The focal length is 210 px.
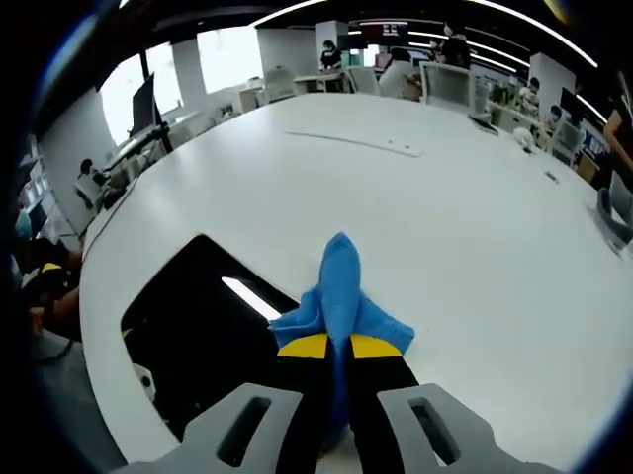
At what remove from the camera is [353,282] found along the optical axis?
11.7 centimetres

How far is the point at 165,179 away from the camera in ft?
1.198

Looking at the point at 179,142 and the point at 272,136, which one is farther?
the point at 179,142

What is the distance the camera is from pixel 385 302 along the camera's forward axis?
5.82 inches

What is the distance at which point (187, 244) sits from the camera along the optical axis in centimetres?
20.0

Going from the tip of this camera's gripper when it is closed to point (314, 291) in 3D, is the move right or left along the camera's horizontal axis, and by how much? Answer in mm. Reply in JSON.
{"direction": "left", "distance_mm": 20}

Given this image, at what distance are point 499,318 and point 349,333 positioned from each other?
0.436ft

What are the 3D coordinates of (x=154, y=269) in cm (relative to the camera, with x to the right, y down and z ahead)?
(-20.7, 3.2, 18.4)

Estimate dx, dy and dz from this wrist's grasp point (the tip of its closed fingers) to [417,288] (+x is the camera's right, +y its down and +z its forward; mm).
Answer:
(59, -18, 25)

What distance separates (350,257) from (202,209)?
0.234 meters

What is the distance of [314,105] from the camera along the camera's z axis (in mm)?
647

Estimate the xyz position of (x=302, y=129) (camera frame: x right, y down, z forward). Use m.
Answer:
(-0.061, -0.259, 0.431)

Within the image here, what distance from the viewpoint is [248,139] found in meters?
0.433

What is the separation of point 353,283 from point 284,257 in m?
0.087

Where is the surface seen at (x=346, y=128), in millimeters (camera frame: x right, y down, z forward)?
(39, -249, 412)

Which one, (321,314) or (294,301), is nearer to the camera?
(321,314)

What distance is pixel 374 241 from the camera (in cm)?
18.9

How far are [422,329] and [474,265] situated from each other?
8.5 cm

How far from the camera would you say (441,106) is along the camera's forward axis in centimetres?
118.7

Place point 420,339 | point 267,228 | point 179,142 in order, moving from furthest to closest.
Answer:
point 179,142, point 267,228, point 420,339

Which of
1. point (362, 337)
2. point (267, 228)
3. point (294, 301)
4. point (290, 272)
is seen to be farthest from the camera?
point (267, 228)

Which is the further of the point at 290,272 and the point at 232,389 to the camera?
the point at 290,272

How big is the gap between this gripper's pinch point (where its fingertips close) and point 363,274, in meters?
0.051

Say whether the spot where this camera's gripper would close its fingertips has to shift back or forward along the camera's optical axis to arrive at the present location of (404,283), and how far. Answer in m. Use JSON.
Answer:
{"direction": "forward", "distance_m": 0.029}

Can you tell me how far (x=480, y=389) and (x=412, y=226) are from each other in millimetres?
163

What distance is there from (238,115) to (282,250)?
4.839 metres

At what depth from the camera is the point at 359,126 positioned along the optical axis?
420 millimetres
